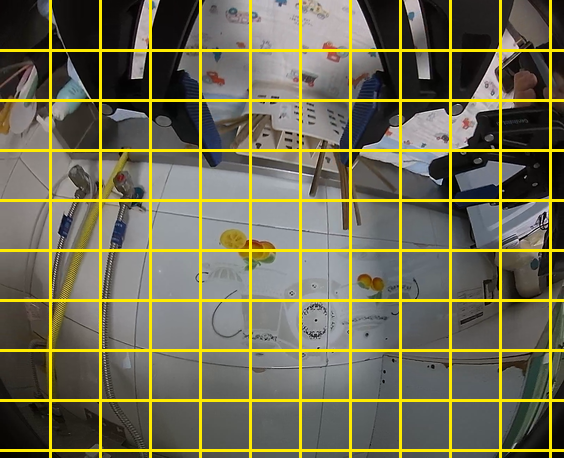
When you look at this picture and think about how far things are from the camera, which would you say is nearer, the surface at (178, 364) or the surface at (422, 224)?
The surface at (178, 364).
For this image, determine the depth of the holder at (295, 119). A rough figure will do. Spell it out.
Thirty centimetres.
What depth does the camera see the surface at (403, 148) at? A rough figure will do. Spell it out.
Forty-six centimetres.
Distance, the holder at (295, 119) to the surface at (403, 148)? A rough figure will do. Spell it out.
Thirty-three centimetres.
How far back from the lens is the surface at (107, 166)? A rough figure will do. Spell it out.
Thirty-six centimetres.
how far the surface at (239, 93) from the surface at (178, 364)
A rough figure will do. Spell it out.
Fifty centimetres.
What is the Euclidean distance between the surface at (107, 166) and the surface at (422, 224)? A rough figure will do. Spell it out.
Seventy-eight centimetres.
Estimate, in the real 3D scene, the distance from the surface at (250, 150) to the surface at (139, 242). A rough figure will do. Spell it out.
Twenty-six centimetres.
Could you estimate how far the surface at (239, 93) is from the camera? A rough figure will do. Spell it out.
Thirty-seven centimetres.
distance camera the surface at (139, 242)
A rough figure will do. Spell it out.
Thirty-three centimetres.
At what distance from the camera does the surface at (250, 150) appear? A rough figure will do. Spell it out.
Thirty-four centimetres.
